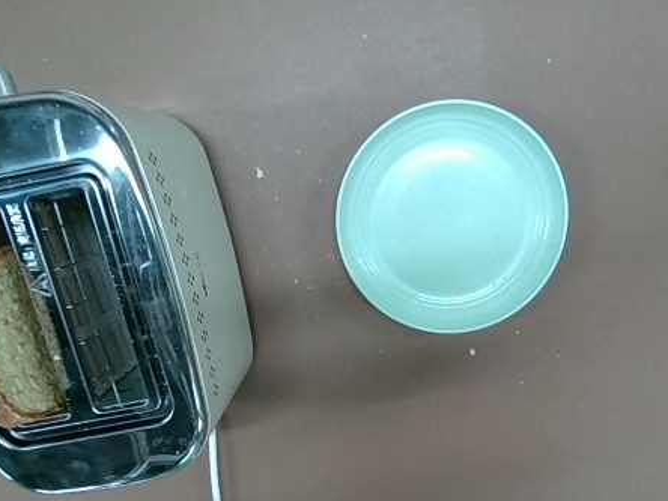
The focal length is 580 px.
Left or right: which direction should I push the toaster to widen its gap from the photo's centre line?
(1) left
(2) right
1
Would it be wrong to say the toaster is in the left half of the picture?
(1) yes
(2) no
2
Of the left or right border of the picture, which does the pale mint-green plate at (452,202) sit away from?
(1) right
(2) left
2
